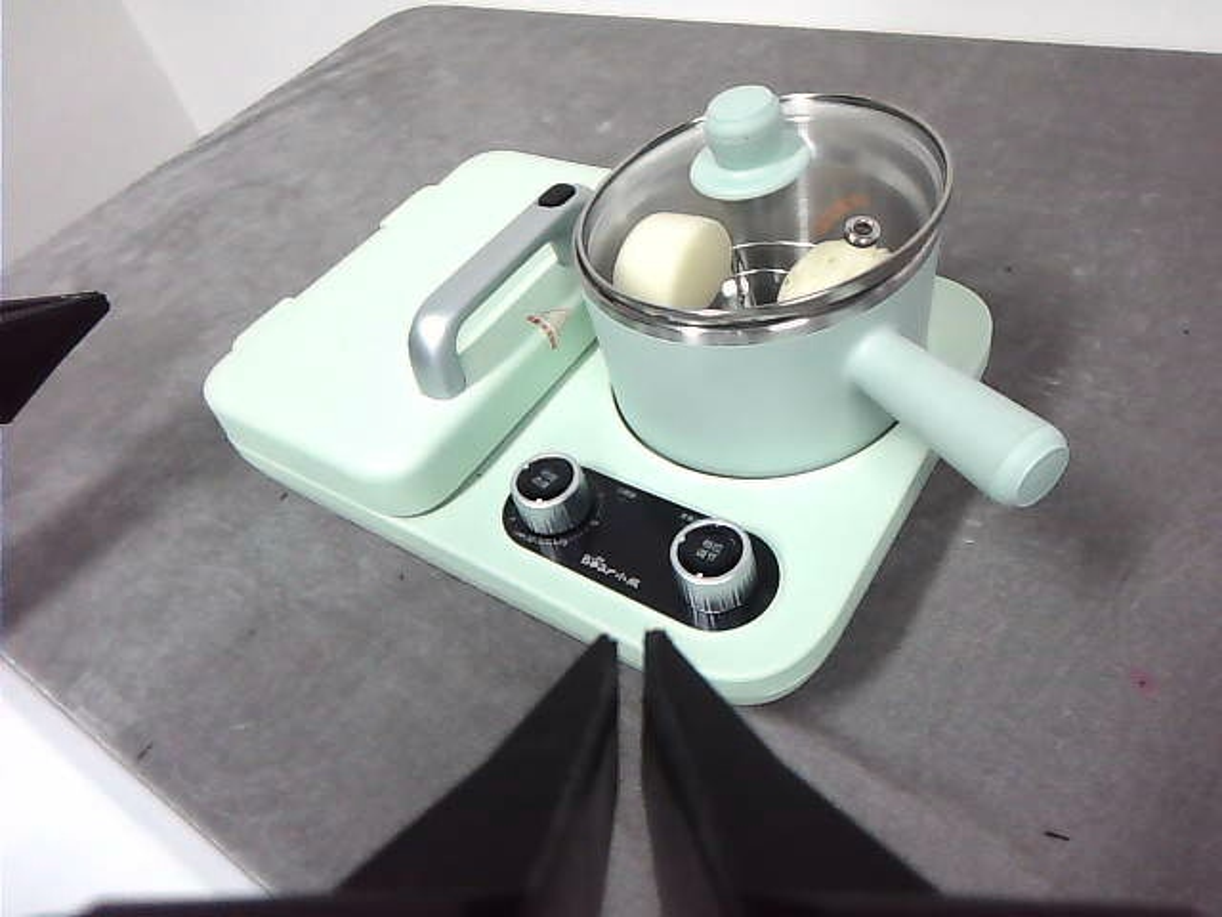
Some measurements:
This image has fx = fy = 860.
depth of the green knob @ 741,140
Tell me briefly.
The green knob @ 741,140 lies at roughly 12.9 inches from the camera.
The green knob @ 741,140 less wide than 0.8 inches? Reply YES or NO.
NO
